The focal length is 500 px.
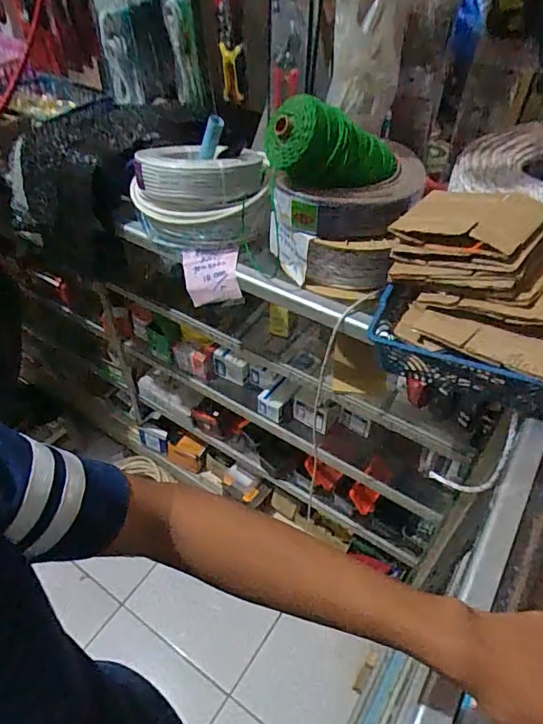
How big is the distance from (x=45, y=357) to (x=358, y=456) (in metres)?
1.212

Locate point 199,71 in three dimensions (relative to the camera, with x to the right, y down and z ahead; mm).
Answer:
(-163, -661, 1132)

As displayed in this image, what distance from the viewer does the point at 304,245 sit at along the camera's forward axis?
811 mm

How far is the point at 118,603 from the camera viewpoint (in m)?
1.470

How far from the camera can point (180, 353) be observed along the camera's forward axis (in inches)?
50.61

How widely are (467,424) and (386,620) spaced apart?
0.625 m

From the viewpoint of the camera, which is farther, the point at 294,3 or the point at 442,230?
the point at 294,3

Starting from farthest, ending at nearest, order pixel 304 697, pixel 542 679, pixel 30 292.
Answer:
pixel 30 292, pixel 304 697, pixel 542 679

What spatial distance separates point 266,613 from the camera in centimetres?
151.2

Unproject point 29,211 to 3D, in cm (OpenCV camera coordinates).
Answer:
(-50.2, -31.2, 103.1)

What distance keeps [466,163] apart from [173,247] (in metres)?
0.534

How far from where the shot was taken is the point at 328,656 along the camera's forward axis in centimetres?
139.9

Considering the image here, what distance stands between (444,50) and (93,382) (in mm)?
1408

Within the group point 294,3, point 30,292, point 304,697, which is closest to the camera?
point 294,3

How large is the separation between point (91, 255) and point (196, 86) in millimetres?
456

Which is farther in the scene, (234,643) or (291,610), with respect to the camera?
(234,643)

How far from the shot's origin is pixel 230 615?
1.494m

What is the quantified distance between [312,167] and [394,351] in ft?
0.958

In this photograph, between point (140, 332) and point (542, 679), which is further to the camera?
point (140, 332)

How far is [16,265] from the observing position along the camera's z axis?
1490 millimetres

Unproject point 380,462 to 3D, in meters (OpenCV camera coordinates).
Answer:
(0.256, 0.237, 1.170)

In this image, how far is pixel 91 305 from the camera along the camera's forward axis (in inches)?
55.13

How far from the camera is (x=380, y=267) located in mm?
792
